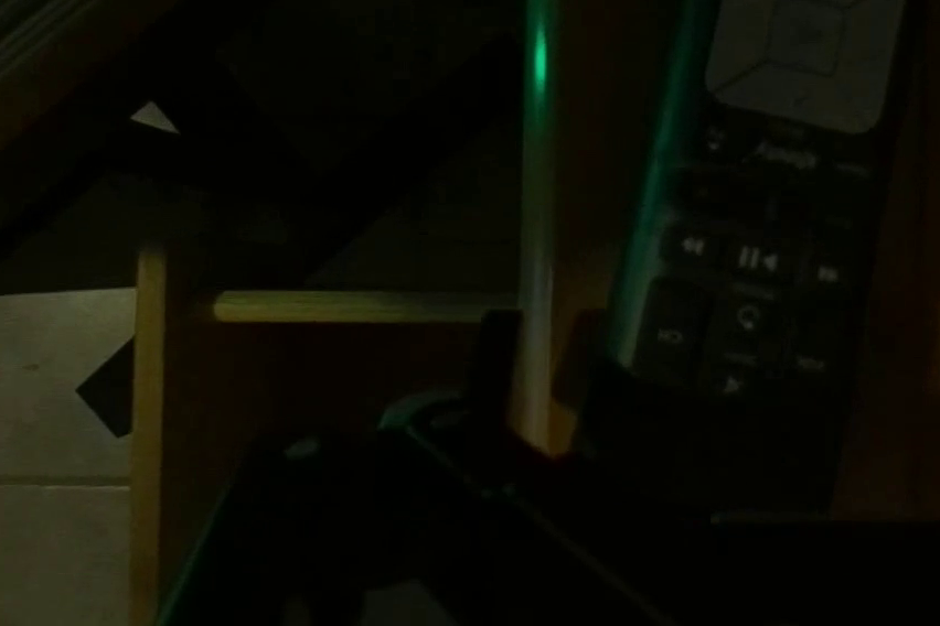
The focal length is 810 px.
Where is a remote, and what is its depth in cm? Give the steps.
Pixel: (736, 313)
Edge pixels: (656, 135), (887, 183)
Span in the image = sqrt((887 - 656)^2 + (183 - 135)^2) = 236 px
Actual span ≈ 4.5 cm
Distance from the camera = focal length * actual span / span in the image = 810 * 4.5 / 236 = 15.4 cm
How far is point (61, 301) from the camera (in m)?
1.017
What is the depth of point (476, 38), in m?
0.968
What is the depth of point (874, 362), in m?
0.183
